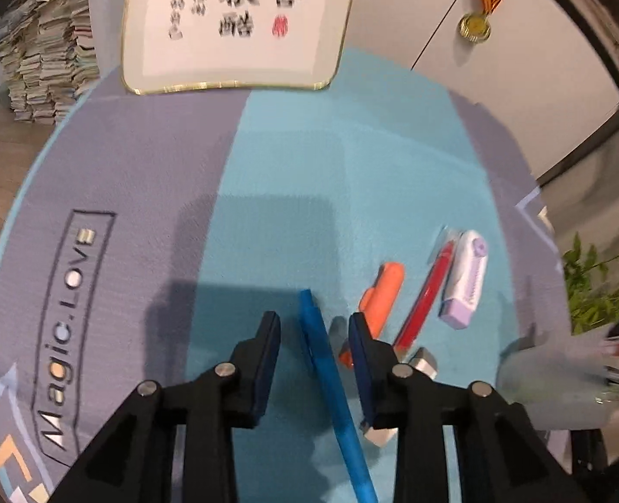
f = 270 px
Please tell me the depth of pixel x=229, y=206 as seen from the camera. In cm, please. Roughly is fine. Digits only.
15
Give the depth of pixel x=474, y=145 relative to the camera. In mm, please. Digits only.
258
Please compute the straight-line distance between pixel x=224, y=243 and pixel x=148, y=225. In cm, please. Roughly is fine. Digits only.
5
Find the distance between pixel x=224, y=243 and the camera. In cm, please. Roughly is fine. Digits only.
14
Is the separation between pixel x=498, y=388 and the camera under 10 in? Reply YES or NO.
YES
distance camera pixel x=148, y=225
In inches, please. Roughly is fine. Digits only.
5
